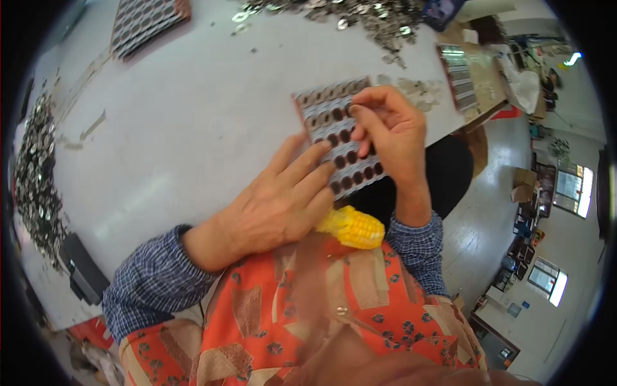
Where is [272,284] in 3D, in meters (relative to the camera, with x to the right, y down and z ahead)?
(-0.043, 0.106, 0.210)

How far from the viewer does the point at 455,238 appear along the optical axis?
5.090ft

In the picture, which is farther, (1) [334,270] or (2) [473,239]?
(2) [473,239]

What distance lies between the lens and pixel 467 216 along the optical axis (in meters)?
1.542

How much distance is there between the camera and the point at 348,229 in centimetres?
21.3

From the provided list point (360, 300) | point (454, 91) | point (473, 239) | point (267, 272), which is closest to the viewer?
point (360, 300)

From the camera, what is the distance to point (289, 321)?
161 mm

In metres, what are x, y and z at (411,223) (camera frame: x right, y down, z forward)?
(0.149, 0.044, 0.258)

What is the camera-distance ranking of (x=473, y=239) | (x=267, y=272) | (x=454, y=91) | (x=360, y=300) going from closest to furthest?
(x=360, y=300) < (x=267, y=272) < (x=454, y=91) < (x=473, y=239)

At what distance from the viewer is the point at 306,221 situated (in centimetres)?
18.9

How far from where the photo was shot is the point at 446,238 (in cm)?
150.2

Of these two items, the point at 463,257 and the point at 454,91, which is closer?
the point at 454,91

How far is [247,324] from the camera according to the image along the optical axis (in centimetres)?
15.8

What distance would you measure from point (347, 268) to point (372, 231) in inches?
2.29

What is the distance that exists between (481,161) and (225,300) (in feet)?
4.713

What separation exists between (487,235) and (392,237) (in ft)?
9.330

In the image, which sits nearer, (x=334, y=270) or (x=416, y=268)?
(x=334, y=270)

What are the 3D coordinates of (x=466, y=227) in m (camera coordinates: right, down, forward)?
(1.651, 0.365, 1.575)

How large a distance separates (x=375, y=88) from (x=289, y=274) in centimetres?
23.3

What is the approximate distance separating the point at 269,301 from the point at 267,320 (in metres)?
0.028

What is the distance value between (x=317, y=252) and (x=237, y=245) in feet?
0.372

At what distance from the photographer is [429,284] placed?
256 millimetres

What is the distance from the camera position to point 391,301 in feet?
0.628
